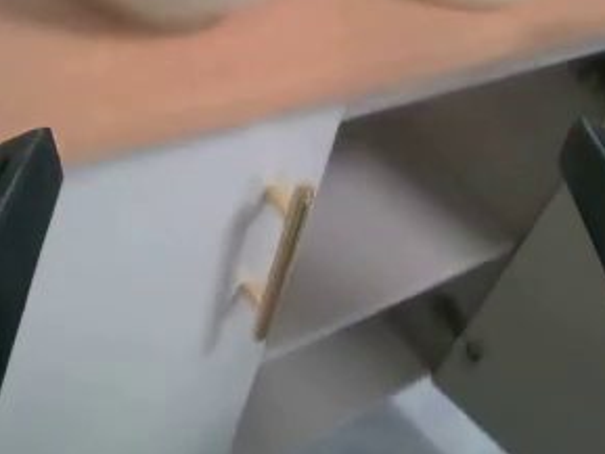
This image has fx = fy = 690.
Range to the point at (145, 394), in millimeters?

502 mm from the camera.

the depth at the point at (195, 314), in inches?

I'd say 17.8 in.

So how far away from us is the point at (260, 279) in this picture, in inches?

Around 18.3 in.

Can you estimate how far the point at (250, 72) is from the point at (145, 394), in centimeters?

Around 28.3 cm, point to point.

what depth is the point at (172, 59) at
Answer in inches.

I'd estimate 12.2 in.

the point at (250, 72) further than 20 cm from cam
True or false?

True

